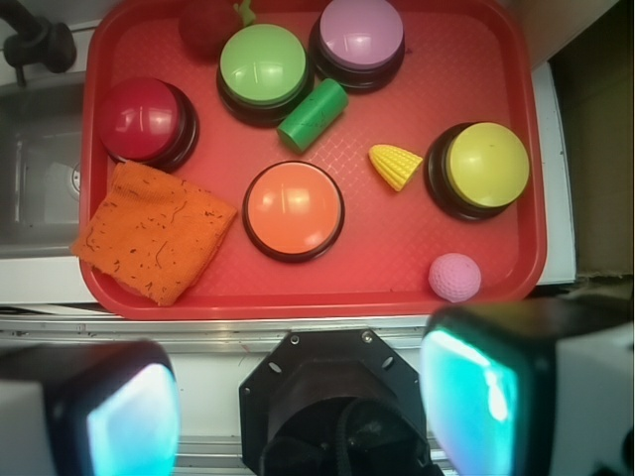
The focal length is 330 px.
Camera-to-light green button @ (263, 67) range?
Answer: 256 millimetres
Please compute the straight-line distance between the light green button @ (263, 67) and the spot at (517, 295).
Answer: 286 millimetres
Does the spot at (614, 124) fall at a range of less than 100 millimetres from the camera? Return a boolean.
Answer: false
